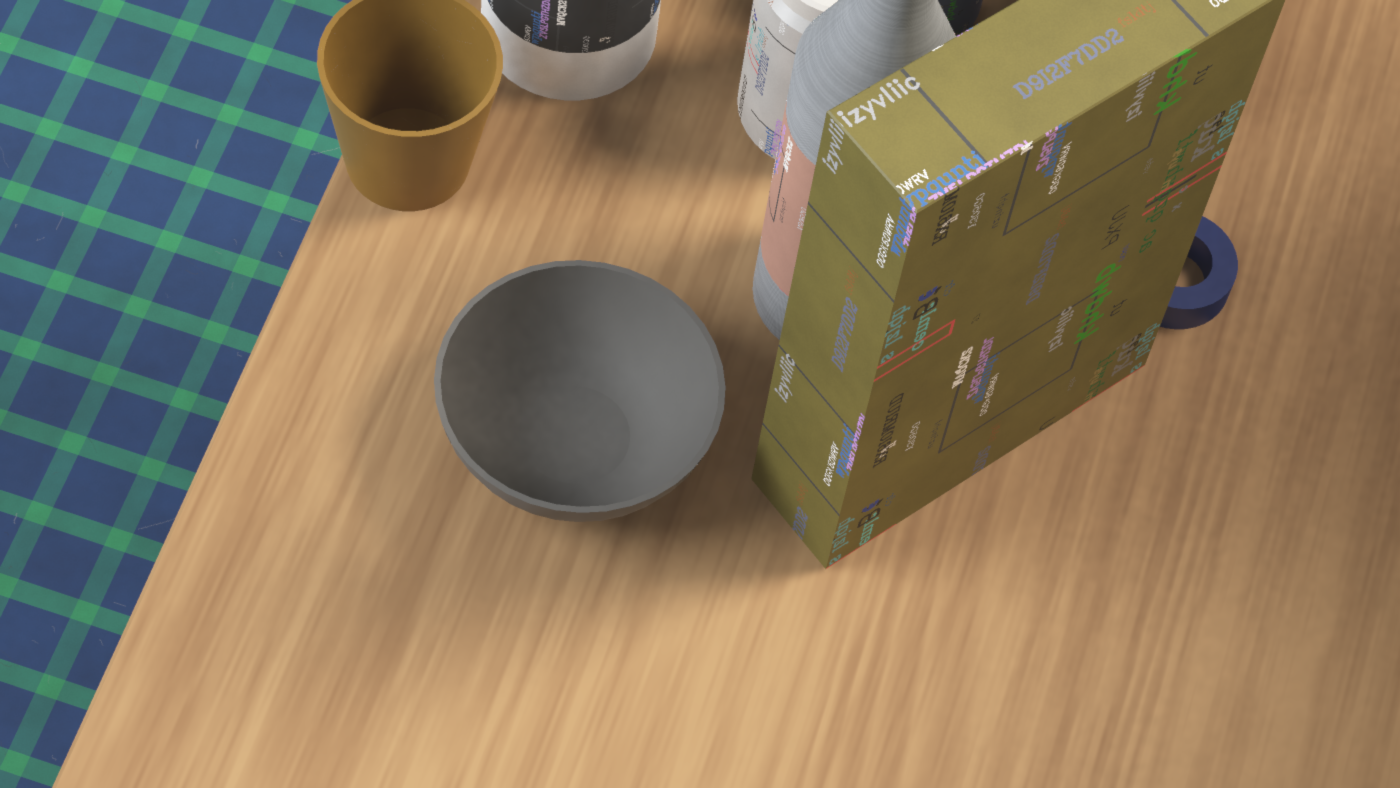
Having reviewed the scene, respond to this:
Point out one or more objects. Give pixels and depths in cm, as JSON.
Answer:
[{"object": "box", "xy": [993, 247], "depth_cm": 143.5}, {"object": "cup", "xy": [409, 90], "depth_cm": 170.8}]

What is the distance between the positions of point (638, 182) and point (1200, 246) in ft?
0.900

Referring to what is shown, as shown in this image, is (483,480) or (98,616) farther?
(98,616)

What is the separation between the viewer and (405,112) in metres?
1.717

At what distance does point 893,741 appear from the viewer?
157.5cm

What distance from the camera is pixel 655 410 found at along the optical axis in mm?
1640

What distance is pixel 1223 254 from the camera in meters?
1.698

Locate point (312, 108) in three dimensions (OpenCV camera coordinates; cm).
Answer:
(-27.5, -20.3, 250.2)

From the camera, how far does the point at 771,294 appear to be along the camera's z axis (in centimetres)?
165.4

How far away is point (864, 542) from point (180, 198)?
0.964 metres

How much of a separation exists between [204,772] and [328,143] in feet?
3.314

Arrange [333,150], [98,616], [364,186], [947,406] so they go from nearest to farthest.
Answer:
[947,406] → [364,186] → [98,616] → [333,150]

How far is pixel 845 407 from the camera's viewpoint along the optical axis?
1.504 metres

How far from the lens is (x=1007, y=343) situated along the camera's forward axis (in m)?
1.536

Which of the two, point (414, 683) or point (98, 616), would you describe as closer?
point (414, 683)

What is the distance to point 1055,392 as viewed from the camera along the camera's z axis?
5.346 ft

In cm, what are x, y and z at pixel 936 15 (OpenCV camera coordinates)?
(10.0, -16.0, 148.9)

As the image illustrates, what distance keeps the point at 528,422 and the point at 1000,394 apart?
222 millimetres
